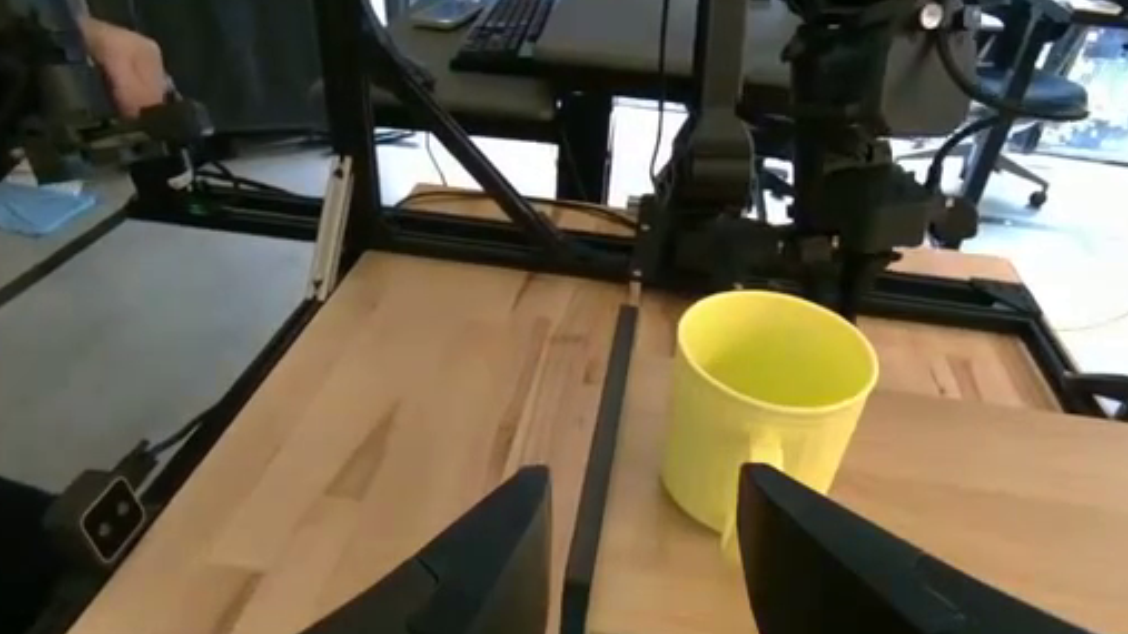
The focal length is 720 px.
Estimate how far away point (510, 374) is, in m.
0.659
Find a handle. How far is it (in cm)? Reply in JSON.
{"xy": [762, 446], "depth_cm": 27.9}
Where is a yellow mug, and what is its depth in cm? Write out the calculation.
Position in the image: (777, 361)
Edge pixels: (703, 522), (800, 300)
Size in pixels = sqrt((800 - 703)**2 + (522 - 300)**2) = 242 px
Real size ~ 11.4 cm
Depth = focal length * real size / size in pixels = 720 * 11.4 / 242 = 33.9 cm
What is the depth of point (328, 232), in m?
0.742
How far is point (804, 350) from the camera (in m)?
0.342
